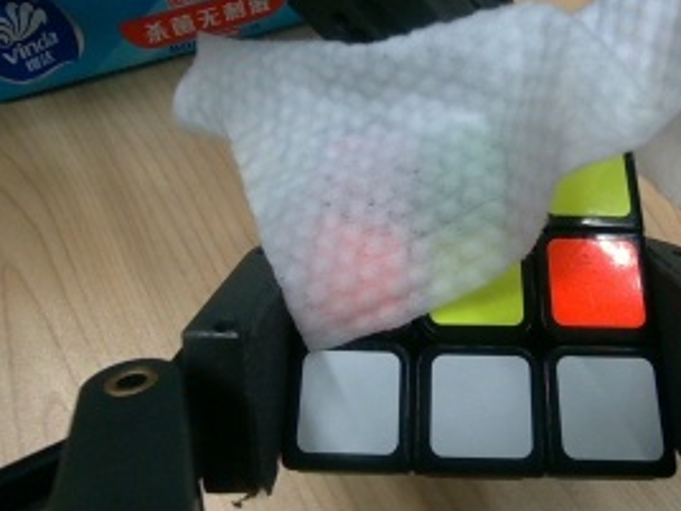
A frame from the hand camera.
how far behind the black-framed puzzle cube at x=478, y=405, depth-wise, is the point at x=39, y=67? Use a full sentence.
Answer:
Compared with the black-framed puzzle cube at x=478, y=405, the point at x=39, y=67 is farther from the lens by 130 millimetres.
how far behind the point at x=232, y=474, depth-wise, is the point at x=156, y=123? Use a full sentence.
Answer:
Compared with the point at x=232, y=474, the point at x=156, y=123 is farther from the lens by 144 millimetres.
The point at x=323, y=481 or the point at x=519, y=197, farther from camera? Use a full sentence.
Answer:
Between the point at x=323, y=481 and the point at x=519, y=197, the one lying at greater depth is the point at x=323, y=481.
Camera-to-white embossed wipe at x=407, y=176 range? Use a full sentence.
Answer:
The depth of the white embossed wipe at x=407, y=176 is 93 millimetres.
what depth is the point at x=323, y=118 at
Use a full sentence.
Answer:
The point at x=323, y=118 has a depth from the camera of 95 millimetres.
Along the viewing direction, how far away is the point at x=428, y=113? Use a full sentence.
Answer:
The picture puts the point at x=428, y=113 at a depth of 89 millimetres.
Please compute the straight-line distance between the point at x=323, y=481 and the white embossed wipe at x=407, y=176. Use a full sentence.
Answer:
The estimated distance from the white embossed wipe at x=407, y=176 to the point at x=323, y=481 is 105 millimetres.
